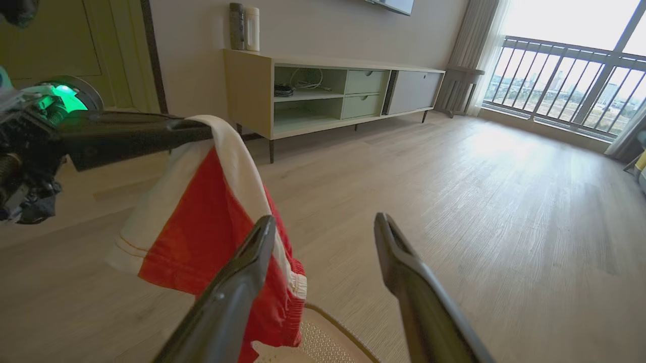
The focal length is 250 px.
- Which is farther from the spot the photo was taken from, the low sideboard @ (363, 83) or the spot at (541, 26)?
A) the low sideboard @ (363, 83)
B) the spot at (541, 26)
- B)
- Find the depth of the spot at (179, 201).
A) 9 cm
B) 17 cm
- B)
- how far the spot at (67, 28) from the low sideboard @ (363, 83)
A) 155 cm
B) 90 cm
C) 269 cm
- A)
- In this picture, how far from the camera is the spot at (405, 88)?
A) 341 cm
B) 196 cm
C) 594 cm
D) 1034 cm
- B)
- Which is at less depth: the spot at (299, 172) or the spot at (481, 263)?
A) the spot at (299, 172)
B) the spot at (481, 263)
- B)
- is the spot at (511, 127) behind the spot at (67, 28) depth-wise
A) Yes
B) No
- A)
- I want to know how far the spot at (299, 172) is from the spot at (405, 88).
A) 60 cm
B) 30 cm
C) 121 cm
- C)
- Can you estimate how far the spot at (179, 201) is from the spot at (541, 26)?
A) 421 cm
B) 824 cm
C) 215 cm
- A)
